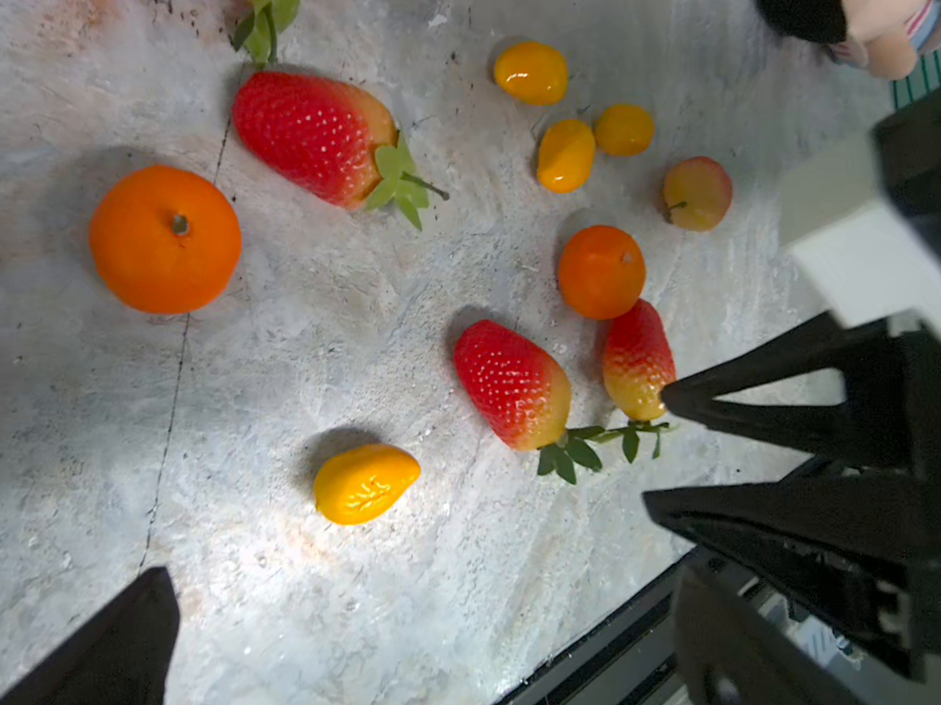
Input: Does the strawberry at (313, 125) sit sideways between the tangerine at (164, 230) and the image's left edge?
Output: No
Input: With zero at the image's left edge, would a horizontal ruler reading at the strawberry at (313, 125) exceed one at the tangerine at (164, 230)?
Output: Yes
